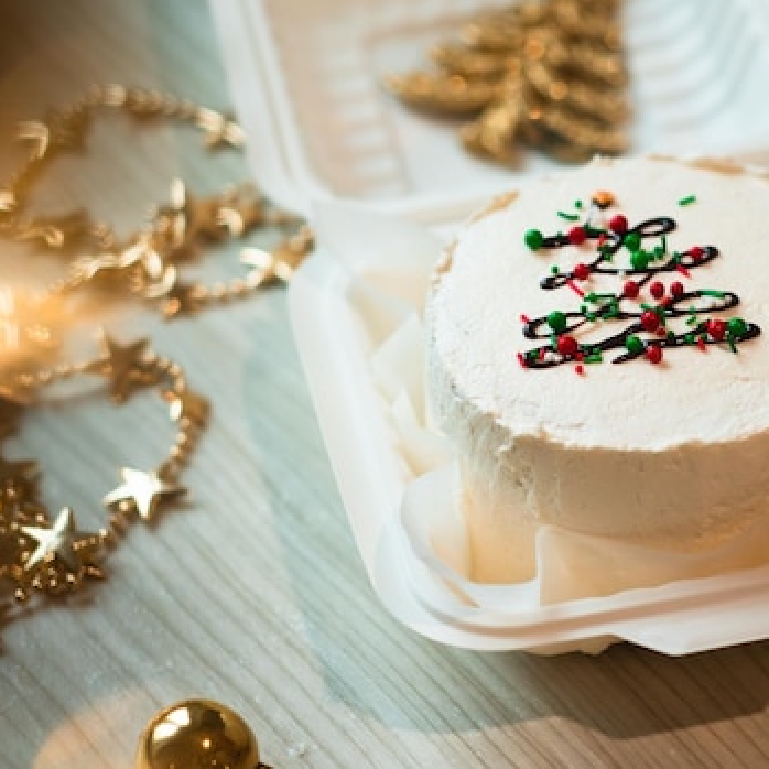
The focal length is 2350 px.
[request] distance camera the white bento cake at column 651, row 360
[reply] 0.504 metres.
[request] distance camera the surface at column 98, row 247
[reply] 0.605 metres.
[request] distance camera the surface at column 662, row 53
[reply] 0.665 metres.
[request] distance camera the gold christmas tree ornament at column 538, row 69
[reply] 0.651 metres.
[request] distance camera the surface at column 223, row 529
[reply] 0.547 metres.
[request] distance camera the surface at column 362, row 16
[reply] 0.668 metres.
